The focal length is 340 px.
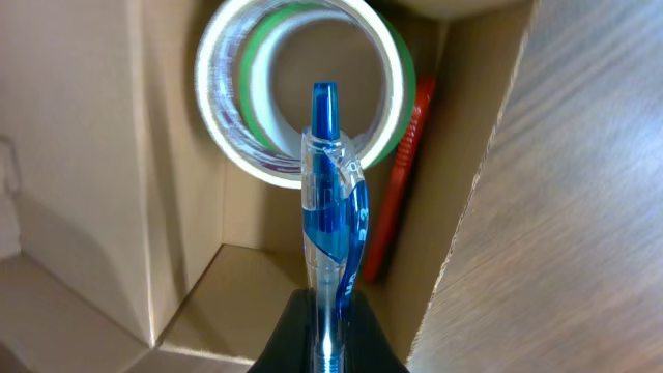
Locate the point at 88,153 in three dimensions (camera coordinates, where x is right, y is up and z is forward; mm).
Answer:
(-119, 16, 161)

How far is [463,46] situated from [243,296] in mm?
202

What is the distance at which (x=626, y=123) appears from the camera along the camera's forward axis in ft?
0.71

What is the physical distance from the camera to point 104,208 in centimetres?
17.0

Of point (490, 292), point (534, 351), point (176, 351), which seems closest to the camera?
point (176, 351)

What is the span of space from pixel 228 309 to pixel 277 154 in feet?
0.35

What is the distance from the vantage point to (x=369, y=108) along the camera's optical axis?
222 millimetres

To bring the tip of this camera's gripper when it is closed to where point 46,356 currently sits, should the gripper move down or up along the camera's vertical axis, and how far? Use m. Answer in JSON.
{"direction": "down", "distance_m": 0.055}

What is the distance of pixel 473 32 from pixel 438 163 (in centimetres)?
6.9

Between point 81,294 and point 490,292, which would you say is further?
point 490,292

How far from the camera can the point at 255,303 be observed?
22.1 cm

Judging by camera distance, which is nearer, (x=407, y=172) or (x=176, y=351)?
(x=176, y=351)

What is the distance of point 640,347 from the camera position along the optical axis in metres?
0.29

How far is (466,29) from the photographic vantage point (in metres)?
0.18

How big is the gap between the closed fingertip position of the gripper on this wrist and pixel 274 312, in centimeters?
13.5

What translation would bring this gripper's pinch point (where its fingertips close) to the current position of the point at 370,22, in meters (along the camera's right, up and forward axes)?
(0.017, 0.105, 0.049)

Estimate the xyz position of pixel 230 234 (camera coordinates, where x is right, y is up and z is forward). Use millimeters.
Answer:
(-81, -37, 264)

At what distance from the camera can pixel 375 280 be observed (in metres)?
0.26

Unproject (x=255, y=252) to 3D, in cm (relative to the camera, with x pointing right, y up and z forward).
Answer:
(-6.1, -5.1, 26.4)

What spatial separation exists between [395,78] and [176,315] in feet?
0.61

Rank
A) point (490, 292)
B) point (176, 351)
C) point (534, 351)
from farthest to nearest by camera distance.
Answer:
1. point (534, 351)
2. point (490, 292)
3. point (176, 351)

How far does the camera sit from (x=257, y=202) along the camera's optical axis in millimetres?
252

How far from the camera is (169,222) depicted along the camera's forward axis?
0.599ft

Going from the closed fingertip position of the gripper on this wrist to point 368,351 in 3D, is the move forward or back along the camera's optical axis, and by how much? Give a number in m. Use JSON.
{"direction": "back", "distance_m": 0.034}

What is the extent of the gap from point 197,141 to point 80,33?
0.07 metres

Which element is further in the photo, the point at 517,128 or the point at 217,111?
the point at 517,128
